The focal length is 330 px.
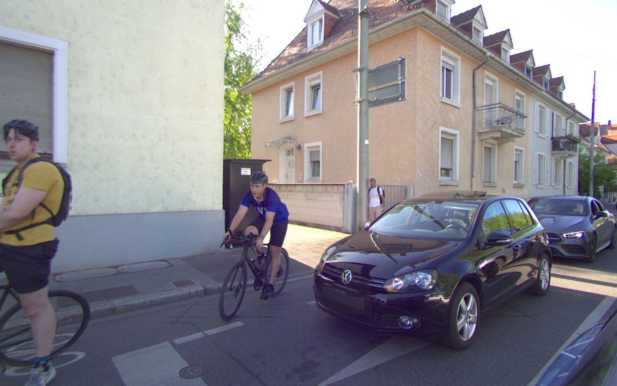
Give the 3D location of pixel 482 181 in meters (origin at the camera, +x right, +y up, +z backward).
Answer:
(8.26, 0.53, -15.79)

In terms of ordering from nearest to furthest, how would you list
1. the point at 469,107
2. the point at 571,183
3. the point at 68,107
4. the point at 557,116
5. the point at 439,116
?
the point at 68,107
the point at 439,116
the point at 469,107
the point at 557,116
the point at 571,183

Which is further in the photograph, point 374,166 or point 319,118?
point 319,118

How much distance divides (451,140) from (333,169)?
526 cm

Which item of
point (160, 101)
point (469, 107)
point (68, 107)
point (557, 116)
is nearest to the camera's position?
point (68, 107)

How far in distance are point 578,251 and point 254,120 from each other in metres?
17.2

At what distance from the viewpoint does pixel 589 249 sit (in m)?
7.05

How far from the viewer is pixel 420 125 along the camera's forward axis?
12223 mm

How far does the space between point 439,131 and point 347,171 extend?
13.4 feet

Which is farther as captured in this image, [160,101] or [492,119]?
[492,119]

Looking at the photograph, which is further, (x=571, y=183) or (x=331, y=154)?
(x=571, y=183)

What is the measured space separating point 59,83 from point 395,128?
10.5 metres

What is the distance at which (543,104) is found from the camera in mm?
22199

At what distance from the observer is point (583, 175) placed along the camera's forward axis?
31144 mm

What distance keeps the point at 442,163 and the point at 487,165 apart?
4531 mm

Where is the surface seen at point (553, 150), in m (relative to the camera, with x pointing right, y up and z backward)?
(17.20, 2.84, -23.35)

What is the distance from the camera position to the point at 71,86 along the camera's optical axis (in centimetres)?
543

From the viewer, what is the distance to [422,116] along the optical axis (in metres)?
12.3

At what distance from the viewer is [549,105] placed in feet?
73.2

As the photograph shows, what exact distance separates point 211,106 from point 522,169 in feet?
64.3

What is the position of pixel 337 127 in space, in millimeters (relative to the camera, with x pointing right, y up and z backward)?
(1332, 2891, -15135)

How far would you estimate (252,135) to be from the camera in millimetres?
20861

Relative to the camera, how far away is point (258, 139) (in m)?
20.3
